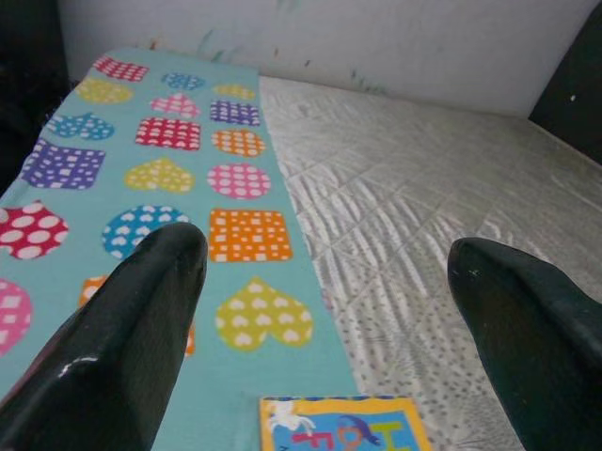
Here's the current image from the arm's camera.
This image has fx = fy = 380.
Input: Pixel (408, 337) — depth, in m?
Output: It's 0.53 m away.
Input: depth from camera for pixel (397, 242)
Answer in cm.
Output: The depth is 71 cm.
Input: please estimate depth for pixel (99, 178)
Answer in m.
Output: 0.67 m, roughly.
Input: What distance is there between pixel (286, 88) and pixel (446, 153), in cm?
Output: Just about 56 cm.
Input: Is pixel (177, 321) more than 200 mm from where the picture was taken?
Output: No
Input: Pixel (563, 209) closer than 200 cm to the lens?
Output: Yes
